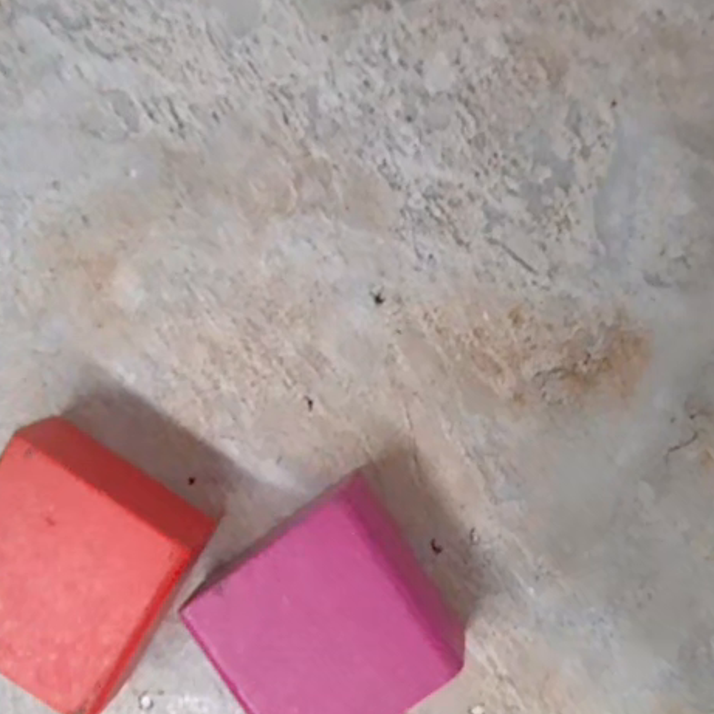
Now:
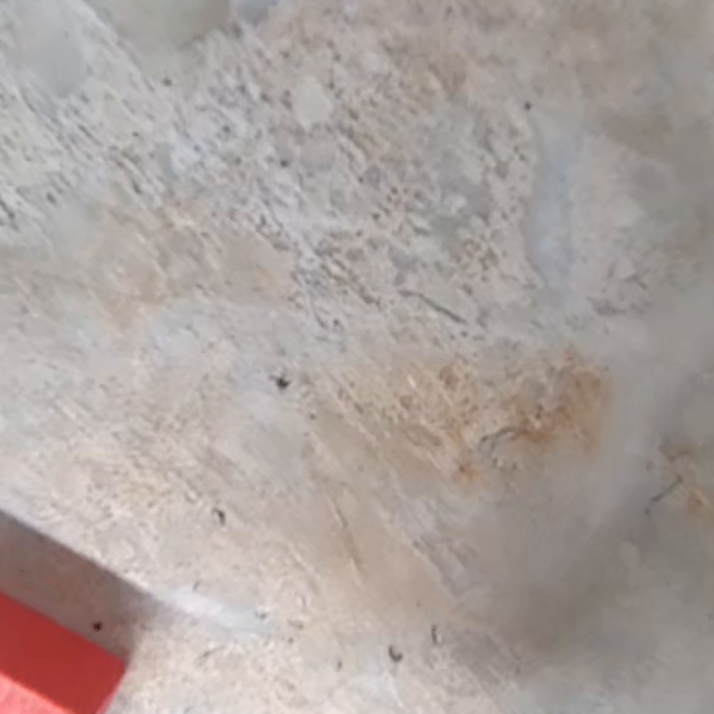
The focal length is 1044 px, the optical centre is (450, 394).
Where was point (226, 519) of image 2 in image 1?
[313, 407]
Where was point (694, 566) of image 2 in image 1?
[698, 512]
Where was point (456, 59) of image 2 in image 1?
[560, 56]
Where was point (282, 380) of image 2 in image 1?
[379, 296]
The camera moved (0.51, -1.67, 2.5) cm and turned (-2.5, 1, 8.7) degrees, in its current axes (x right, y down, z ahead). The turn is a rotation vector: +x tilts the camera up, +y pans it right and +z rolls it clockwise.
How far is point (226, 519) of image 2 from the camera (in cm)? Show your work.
Same point in image 1: (313, 407)
Lens distortion: small, but non-square pixels can throw off triangulation
Depth ≈ 13.4 cm
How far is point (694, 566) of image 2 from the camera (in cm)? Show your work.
Same point in image 1: (698, 512)
Lens distortion: small, but non-square pixels can throw off triangulation
Depth ≈ 13.5 cm
